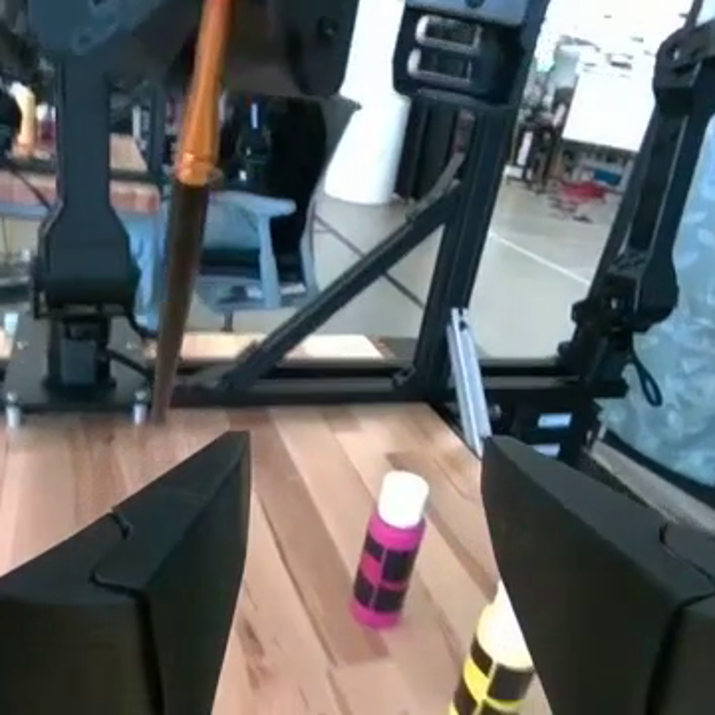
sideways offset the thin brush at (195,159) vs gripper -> Best guess: 3.2 centimeters left.
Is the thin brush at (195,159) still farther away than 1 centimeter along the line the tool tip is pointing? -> Yes.
